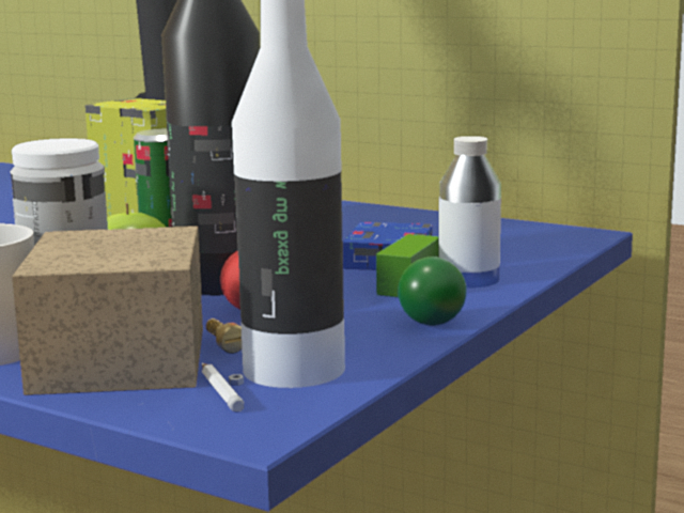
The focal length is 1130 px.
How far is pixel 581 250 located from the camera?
1.17 metres

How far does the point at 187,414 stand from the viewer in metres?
0.76

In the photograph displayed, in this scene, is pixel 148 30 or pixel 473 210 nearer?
pixel 473 210

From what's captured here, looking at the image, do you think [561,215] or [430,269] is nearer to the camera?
[430,269]

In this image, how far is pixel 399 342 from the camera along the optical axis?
0.90 meters

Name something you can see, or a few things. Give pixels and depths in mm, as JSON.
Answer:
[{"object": "box", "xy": [109, 311], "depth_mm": 791}, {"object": "bolt", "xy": [226, 335], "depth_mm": 872}, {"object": "pencil", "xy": [223, 388], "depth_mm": 783}, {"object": "ball", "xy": [432, 291], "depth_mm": 907}]

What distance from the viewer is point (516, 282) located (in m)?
1.06

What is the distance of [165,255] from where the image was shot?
82.3 cm

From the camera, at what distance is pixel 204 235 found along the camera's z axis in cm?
102.0

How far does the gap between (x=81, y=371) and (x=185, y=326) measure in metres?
0.08

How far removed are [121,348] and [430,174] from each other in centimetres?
74.2

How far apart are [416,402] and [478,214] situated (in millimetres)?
247

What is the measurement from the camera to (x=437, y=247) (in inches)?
42.07

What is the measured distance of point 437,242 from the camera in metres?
1.07

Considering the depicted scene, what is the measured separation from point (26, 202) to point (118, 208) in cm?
28.9

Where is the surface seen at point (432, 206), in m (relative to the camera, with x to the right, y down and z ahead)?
(0.118, -0.065, 1.477)

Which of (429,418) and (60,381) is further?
(429,418)

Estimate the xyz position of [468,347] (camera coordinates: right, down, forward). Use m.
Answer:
(0.102, 0.073, 0.908)
